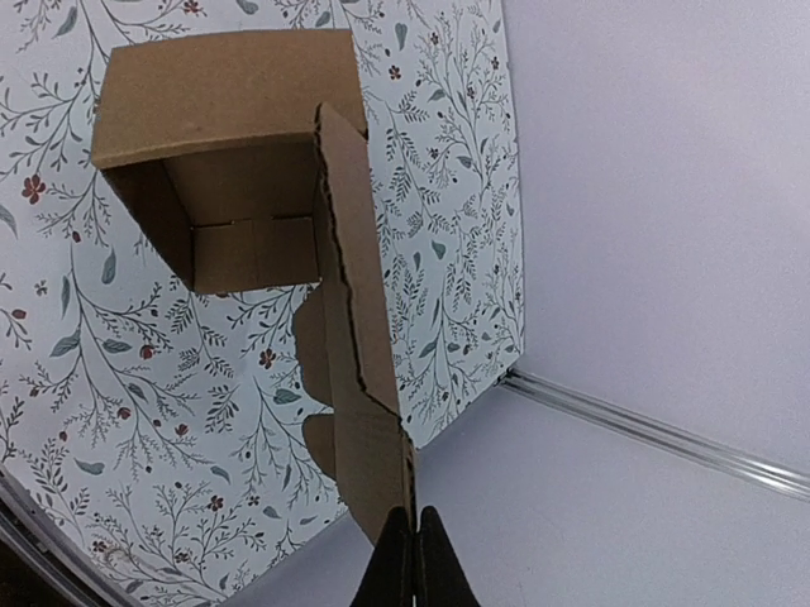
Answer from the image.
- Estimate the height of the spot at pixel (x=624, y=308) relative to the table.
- 17.8 cm
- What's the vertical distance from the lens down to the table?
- 33.5 cm
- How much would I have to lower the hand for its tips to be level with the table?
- 28.7 cm
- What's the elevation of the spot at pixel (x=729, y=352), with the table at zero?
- 35.2 cm
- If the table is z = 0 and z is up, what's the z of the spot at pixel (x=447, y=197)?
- 0.0 cm
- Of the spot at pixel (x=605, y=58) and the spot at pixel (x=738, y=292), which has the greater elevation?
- the spot at pixel (x=738, y=292)
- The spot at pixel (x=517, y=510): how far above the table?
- 15.1 cm
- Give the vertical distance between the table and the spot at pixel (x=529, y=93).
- 2.5 cm
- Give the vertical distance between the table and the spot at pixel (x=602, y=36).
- 14.2 cm
